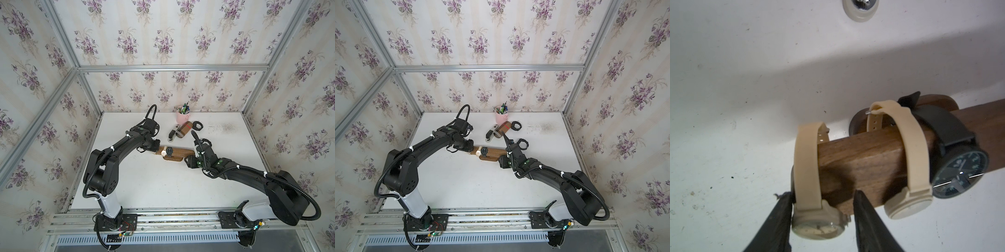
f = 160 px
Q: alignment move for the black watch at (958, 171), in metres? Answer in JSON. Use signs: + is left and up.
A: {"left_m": -0.08, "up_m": 0.01}
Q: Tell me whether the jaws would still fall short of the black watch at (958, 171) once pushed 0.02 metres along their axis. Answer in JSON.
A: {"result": false}
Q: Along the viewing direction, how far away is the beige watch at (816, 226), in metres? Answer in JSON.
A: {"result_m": 0.08}
